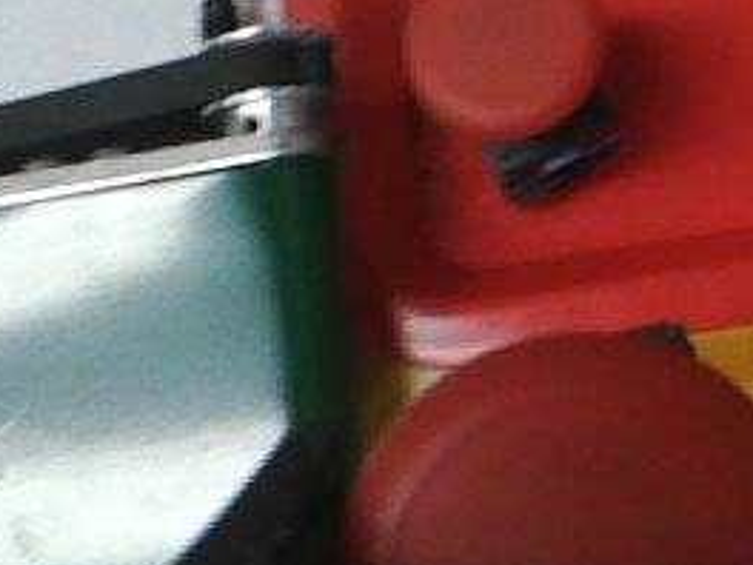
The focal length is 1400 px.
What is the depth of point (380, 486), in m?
0.097
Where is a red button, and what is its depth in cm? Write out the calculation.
Pixel: (506, 29)
Opposite edges: (406, 41), (603, 41)
Apparent size = 603 - 406 = 197 px
True size ≈ 3.7 cm
Distance from the camera = focal length × true size / apparent size = 1400 × 3.7 / 197 = 26.3 cm
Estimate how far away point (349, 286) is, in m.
0.291
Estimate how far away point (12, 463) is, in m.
0.261
